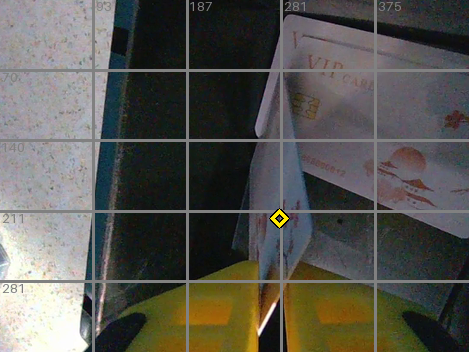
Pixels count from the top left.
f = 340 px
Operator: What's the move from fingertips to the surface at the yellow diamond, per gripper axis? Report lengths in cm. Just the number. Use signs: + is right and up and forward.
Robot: [0.2, 1.7, 0.4]
